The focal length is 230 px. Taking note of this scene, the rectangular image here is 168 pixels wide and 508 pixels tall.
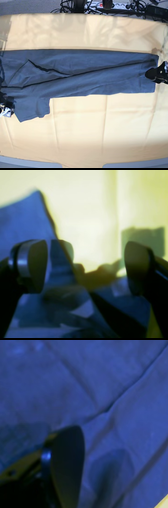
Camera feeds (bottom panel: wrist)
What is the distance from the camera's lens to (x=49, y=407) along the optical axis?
0.162 m

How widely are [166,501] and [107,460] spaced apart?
0.076 meters

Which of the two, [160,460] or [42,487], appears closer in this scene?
[42,487]

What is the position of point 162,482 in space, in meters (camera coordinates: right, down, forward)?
(0.069, 0.052, 0.189)

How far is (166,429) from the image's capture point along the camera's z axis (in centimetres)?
19.8

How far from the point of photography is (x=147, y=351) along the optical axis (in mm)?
204

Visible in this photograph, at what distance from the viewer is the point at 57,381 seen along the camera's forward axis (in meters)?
0.167

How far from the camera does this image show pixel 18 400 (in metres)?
0.155

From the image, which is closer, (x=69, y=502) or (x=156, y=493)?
(x=69, y=502)

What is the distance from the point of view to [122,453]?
0.176 m

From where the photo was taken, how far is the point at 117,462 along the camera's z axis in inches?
6.78

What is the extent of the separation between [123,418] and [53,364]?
63mm

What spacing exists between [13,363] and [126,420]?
0.086 meters

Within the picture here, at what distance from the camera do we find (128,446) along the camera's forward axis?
179 mm

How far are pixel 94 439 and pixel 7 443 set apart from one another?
5.5 centimetres

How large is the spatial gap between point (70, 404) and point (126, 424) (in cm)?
4.7

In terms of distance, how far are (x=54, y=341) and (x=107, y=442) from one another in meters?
0.078

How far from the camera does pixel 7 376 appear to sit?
155 mm

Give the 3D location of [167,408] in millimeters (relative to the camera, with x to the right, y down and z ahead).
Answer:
(78, -15, 202)

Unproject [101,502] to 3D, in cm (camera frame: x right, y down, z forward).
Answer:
(1.2, 5.7, 16.0)

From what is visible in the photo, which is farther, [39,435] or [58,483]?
[39,435]
